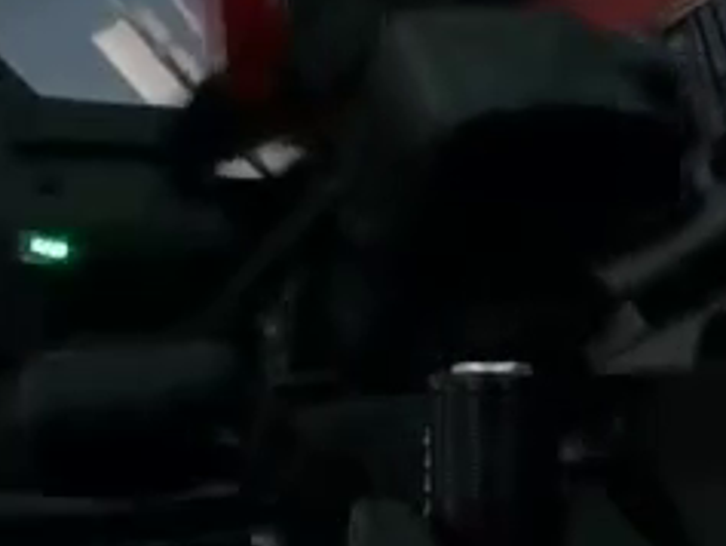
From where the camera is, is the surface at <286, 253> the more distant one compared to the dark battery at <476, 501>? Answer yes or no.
yes

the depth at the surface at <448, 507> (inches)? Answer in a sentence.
Measured from the camera, the surface at <448, 507> is 3.5 inches away.

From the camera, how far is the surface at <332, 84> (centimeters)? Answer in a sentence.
The z-distance from the camera to the surface at <332, 84> is 24.9 centimeters.

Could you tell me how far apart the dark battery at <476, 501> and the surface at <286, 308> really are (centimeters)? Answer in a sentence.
The distance from the dark battery at <476, 501> to the surface at <286, 308> is 13.9 centimeters.

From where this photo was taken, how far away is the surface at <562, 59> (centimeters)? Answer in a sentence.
The depth of the surface at <562, 59> is 18.4 centimeters.

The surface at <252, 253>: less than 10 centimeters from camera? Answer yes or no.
no

